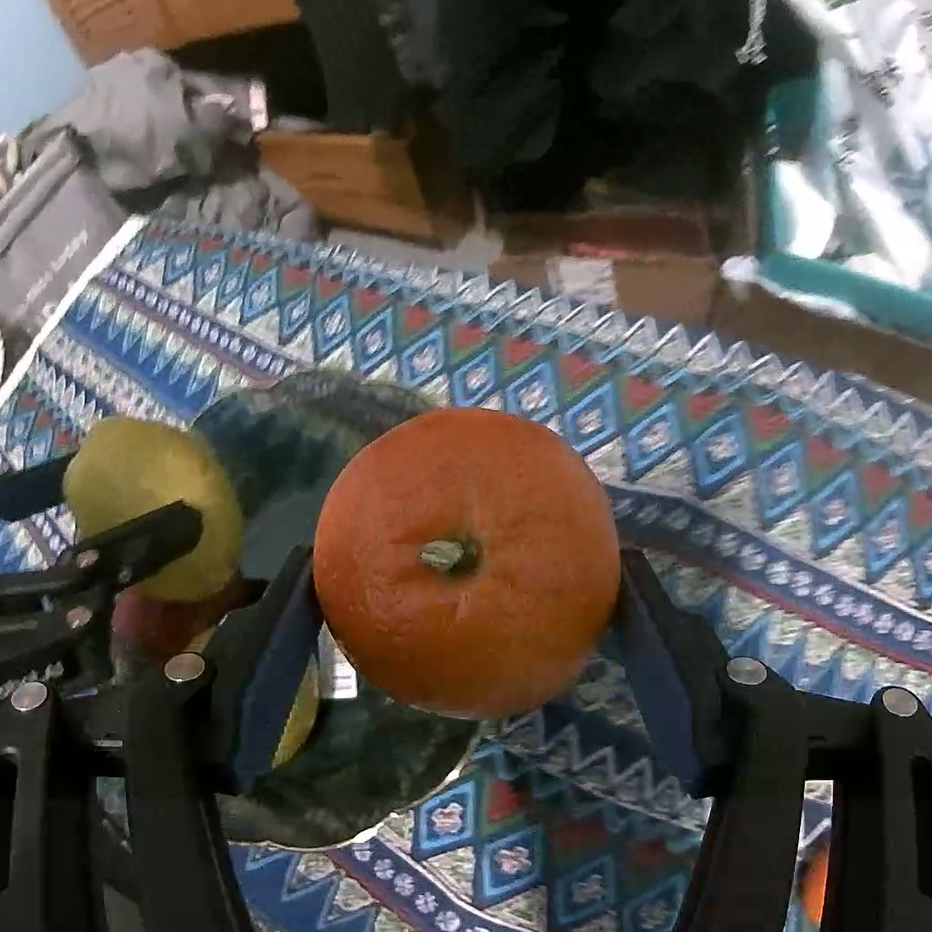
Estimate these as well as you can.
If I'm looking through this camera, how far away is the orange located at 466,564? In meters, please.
About 0.091 m
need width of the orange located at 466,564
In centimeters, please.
About 5.8 cm
